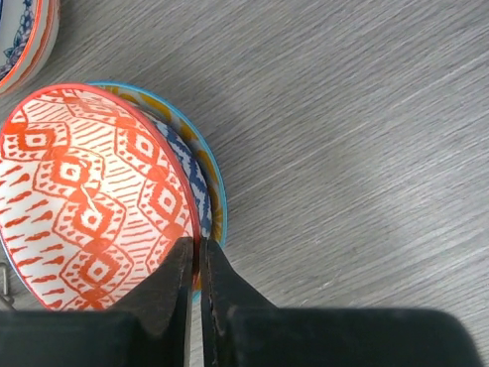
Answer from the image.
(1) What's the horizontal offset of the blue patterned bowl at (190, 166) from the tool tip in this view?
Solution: Left 0.2 centimeters
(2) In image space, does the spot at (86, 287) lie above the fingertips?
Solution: No
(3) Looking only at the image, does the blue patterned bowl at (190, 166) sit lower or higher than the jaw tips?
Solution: Higher
